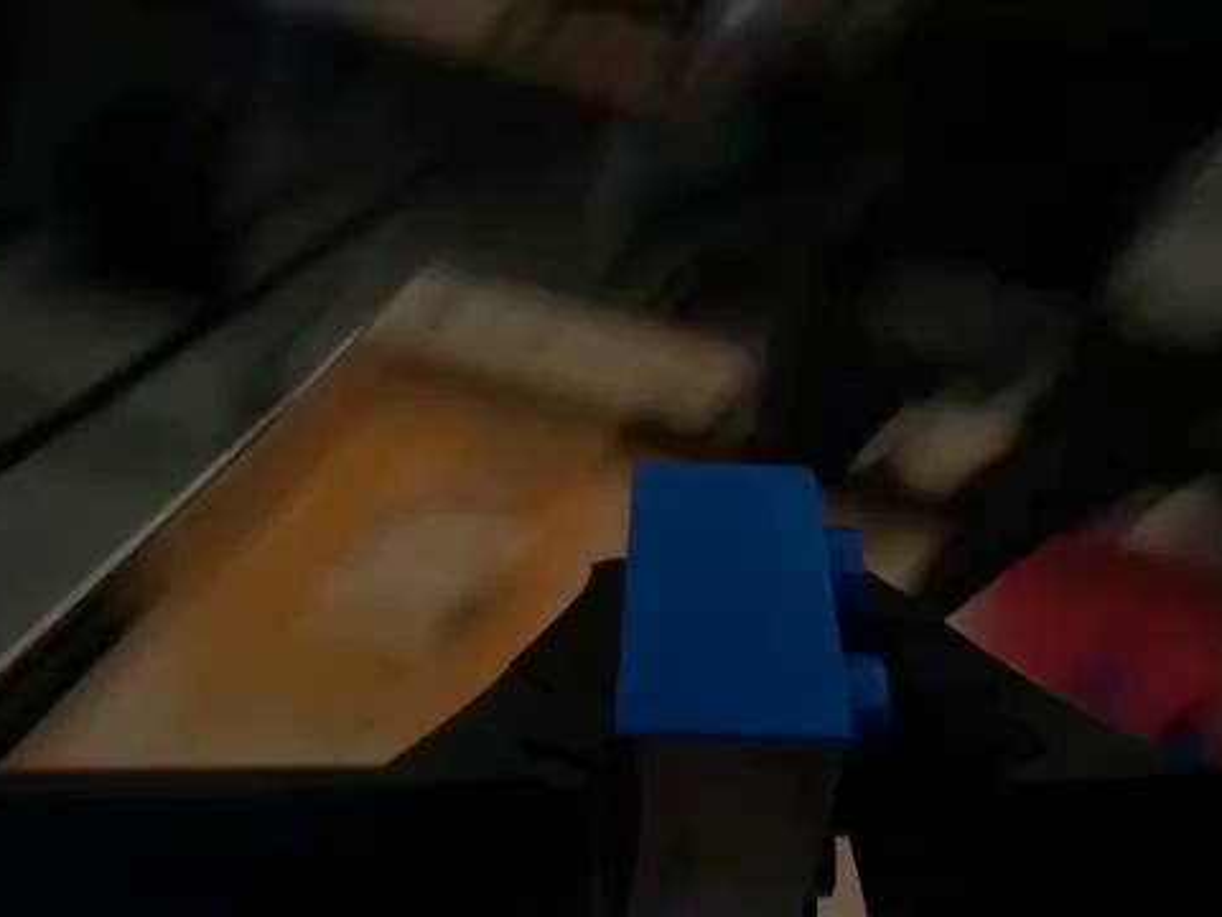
1. Teleop here, how wide is the blue block at column 729, row 638 so I can set the jaws, in cm?
1.9
2. depth of the blue block at column 729, row 638
Use cm.
7.1
